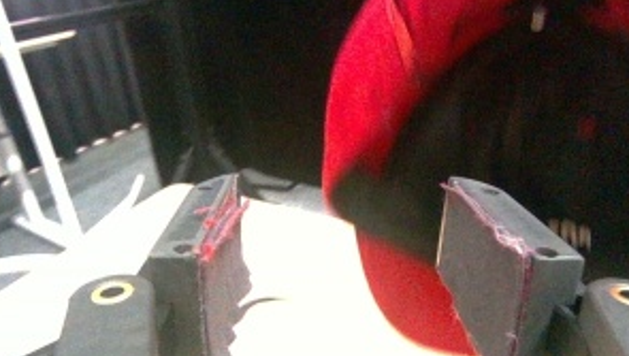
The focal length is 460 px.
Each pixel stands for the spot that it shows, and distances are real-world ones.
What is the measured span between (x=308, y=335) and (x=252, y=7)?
1.210 meters

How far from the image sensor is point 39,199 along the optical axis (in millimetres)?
1962

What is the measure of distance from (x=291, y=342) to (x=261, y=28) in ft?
3.945

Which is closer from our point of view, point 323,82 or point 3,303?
point 3,303

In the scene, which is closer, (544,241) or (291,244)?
(544,241)

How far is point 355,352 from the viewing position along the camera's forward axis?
40.1cm

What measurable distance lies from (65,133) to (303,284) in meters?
2.189

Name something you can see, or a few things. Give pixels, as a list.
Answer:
- red cap [489,71]

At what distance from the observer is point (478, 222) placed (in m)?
0.092

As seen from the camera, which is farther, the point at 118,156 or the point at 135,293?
the point at 118,156

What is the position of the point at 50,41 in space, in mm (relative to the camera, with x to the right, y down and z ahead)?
(-728, -375, 1256)

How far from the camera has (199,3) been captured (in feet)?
4.843

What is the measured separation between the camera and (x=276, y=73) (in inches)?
59.11

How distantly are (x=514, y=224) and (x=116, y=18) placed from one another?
4.734 ft

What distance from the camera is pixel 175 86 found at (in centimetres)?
152.7

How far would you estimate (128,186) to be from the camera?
6.680ft

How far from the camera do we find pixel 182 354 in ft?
0.251

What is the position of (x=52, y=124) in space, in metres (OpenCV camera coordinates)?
(-1.273, -0.258, 2.199)
